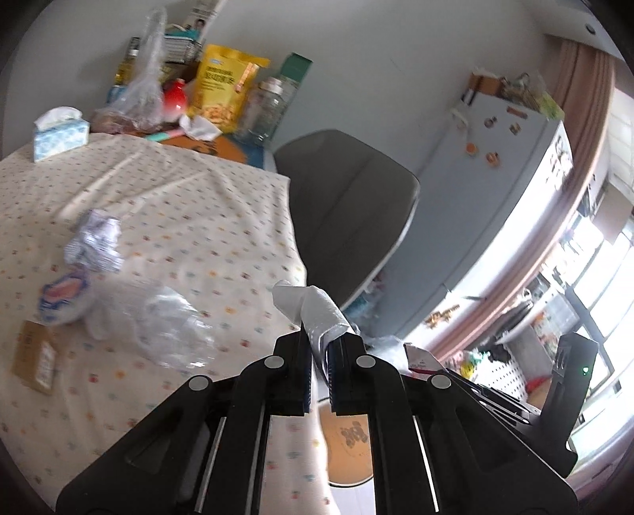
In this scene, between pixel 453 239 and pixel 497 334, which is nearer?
pixel 453 239

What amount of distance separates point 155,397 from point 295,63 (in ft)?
3.126

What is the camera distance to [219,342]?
7.56 inches

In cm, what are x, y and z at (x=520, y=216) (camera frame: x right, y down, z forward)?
(80.0, -14.4, 69.9)

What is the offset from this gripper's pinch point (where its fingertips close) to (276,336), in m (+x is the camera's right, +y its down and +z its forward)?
(-0.039, 0.045, 0.095)

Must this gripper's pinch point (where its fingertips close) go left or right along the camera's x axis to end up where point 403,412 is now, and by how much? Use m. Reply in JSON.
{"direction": "right", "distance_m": 0.023}

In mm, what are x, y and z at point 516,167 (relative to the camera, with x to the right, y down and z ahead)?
(749, -323, 639)

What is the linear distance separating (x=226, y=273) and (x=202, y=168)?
276mm

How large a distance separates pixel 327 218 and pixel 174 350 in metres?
0.624

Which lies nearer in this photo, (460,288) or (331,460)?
(331,460)

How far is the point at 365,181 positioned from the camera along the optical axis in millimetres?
692

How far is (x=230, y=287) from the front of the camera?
246 mm

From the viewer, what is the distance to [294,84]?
0.724 meters

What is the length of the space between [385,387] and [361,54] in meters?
1.085

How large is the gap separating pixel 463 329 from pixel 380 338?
1.781ft

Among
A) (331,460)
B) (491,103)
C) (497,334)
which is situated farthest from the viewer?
(497,334)

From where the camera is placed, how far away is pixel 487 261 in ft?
2.676

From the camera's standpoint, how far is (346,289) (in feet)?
2.122

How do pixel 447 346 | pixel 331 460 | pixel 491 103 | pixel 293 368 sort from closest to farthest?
pixel 293 368
pixel 331 460
pixel 491 103
pixel 447 346

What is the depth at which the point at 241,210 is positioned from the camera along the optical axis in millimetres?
370

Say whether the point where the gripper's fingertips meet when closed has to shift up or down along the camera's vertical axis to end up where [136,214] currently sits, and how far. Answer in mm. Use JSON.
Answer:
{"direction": "up", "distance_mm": 86}

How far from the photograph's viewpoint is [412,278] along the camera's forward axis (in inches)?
41.85

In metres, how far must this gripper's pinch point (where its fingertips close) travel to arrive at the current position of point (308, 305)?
0.011

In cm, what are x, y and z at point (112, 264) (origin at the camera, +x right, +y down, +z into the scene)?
(-19.8, 1.0, 17.5)

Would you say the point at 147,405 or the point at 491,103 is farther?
the point at 491,103

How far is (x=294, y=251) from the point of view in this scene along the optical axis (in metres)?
0.357

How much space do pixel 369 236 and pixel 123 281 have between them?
0.567 metres
